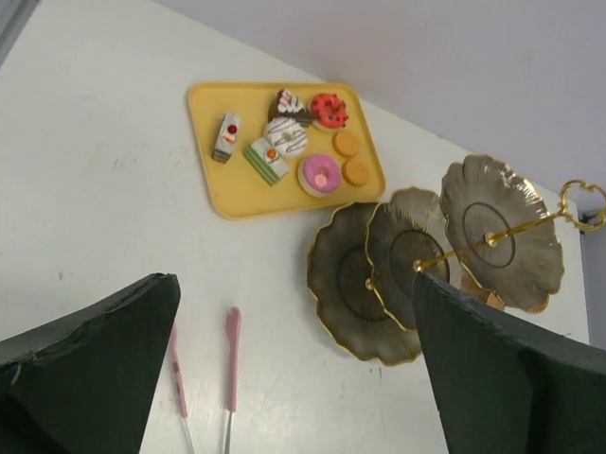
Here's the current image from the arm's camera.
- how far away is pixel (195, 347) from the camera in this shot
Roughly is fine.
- 51 cm
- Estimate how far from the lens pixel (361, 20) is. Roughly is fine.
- 62 cm
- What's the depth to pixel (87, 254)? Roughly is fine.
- 49 cm
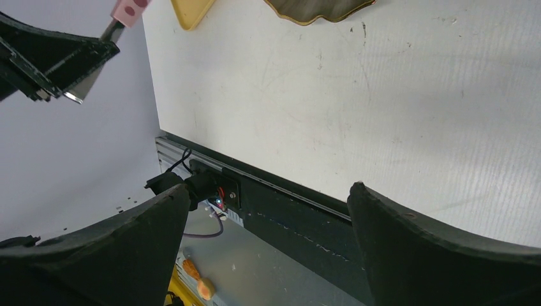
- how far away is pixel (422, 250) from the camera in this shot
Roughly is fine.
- 8 cm
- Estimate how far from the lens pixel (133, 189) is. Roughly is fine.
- 86 cm
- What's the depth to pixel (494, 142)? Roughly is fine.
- 27 cm
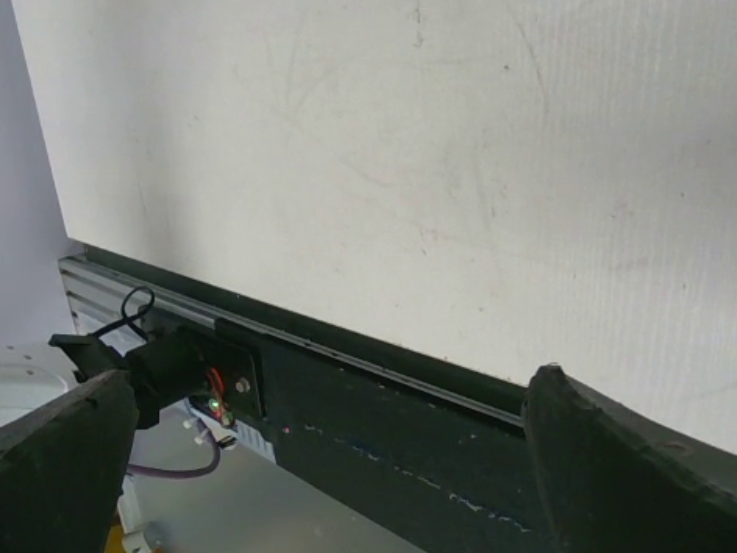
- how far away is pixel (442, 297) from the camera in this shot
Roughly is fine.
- 42 cm
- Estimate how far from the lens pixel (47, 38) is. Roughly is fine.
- 69 cm
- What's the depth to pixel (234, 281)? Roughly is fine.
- 57 cm
